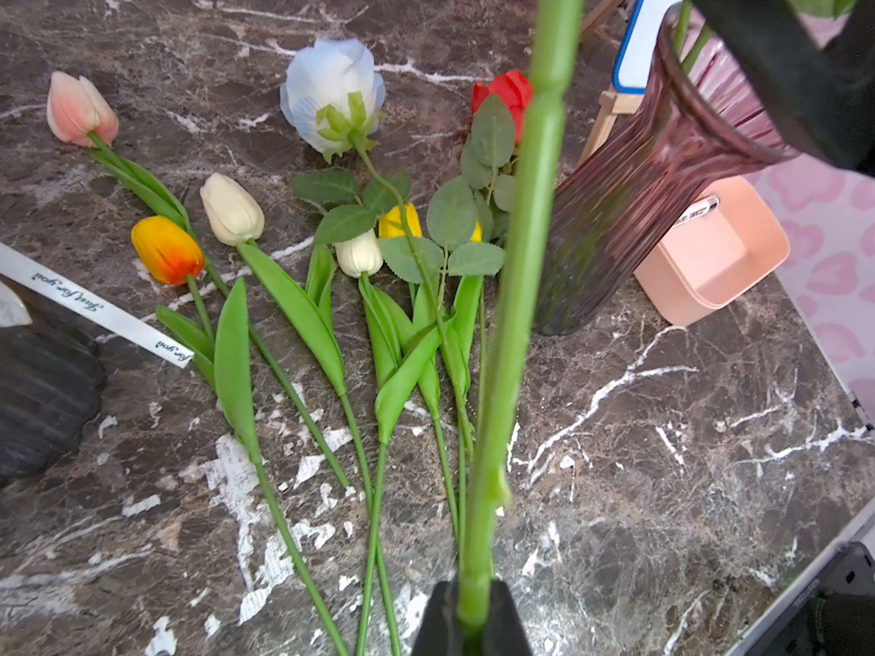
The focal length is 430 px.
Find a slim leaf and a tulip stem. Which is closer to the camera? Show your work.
Slim leaf: at (328, 186), depth ~ 34.4 cm
Tulip stem: at (268, 492), depth ~ 27.1 cm
Comparison: 27.1 < 34.4
Closer: tulip stem
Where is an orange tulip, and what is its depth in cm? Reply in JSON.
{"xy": [169, 253], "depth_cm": 28.0}
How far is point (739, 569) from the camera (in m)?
0.388
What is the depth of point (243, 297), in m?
0.285
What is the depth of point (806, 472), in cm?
45.7
